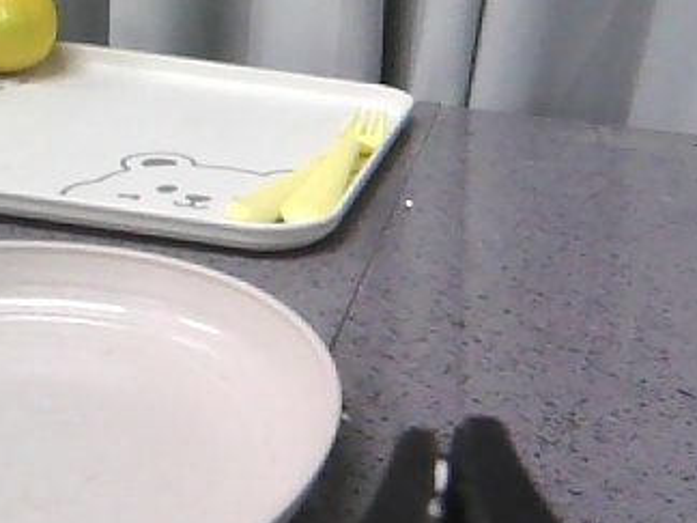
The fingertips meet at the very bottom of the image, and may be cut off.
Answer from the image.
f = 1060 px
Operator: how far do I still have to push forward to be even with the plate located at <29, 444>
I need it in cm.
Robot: 15.1 centimetres
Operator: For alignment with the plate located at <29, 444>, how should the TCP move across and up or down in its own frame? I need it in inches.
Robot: left 4.6 inches; down 3.5 inches
